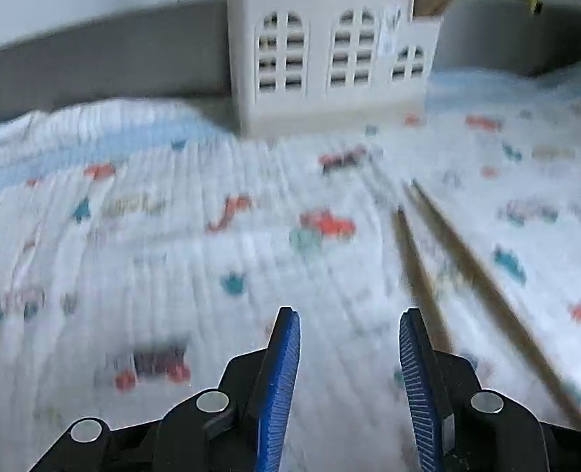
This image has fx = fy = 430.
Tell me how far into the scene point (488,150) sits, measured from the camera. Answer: It's about 35.4 cm away.
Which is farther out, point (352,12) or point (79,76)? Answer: My answer is point (79,76).
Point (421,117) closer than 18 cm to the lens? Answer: no
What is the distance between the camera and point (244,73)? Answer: Looks like 33.0 cm.
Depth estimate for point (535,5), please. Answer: I'd say 44.4 cm.
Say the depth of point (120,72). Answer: About 37.9 cm.
